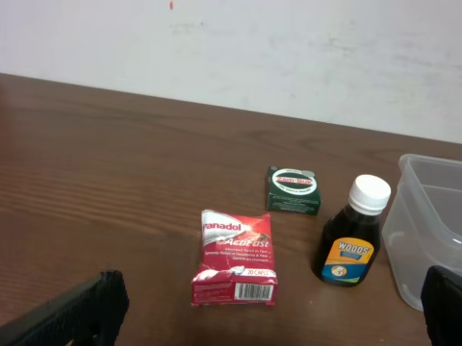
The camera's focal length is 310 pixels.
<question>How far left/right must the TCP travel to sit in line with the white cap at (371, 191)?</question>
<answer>3.1 in right</answer>
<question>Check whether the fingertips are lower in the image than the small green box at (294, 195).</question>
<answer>yes</answer>
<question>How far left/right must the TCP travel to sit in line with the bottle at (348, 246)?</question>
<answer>2.7 in right</answer>
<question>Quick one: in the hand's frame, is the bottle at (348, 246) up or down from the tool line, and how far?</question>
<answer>4.0 in down</answer>
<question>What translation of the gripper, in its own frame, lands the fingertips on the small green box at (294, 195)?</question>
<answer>1.2 in right / 4.5 in down / 9.8 in forward</answer>
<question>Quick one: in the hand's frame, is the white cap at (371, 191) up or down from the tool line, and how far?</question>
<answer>1.8 in down</answer>
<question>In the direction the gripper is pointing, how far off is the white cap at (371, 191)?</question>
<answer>5.4 in</answer>
